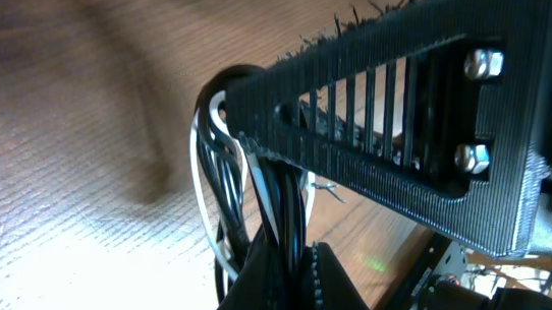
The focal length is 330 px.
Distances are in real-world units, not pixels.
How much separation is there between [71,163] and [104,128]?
0.025m

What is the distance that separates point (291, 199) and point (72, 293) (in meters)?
0.173

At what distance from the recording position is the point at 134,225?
0.213 metres

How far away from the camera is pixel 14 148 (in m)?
0.174

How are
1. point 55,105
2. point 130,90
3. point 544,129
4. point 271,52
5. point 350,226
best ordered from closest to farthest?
point 544,129
point 55,105
point 130,90
point 271,52
point 350,226

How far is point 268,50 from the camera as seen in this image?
26.1 centimetres

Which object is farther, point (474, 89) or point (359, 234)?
point (359, 234)

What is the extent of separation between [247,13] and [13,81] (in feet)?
0.495

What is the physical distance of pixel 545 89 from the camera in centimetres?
6.0

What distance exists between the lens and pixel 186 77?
0.733ft

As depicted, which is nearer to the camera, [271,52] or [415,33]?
[415,33]

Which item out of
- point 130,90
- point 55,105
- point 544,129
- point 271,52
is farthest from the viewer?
point 271,52

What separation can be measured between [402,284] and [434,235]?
89mm

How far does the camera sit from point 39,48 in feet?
0.575

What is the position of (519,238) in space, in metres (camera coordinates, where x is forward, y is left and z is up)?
(0.071, -0.055, -0.019)

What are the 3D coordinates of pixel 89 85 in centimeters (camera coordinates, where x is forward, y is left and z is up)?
(19.0, 10.5, 3.9)

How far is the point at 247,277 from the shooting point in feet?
0.237

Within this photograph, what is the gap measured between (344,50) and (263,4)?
0.203 metres

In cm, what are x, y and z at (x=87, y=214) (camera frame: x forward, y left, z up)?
(19.6, 10.8, -3.4)

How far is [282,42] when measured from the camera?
269 millimetres

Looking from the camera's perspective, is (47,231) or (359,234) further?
(359,234)

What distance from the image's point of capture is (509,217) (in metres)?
0.069
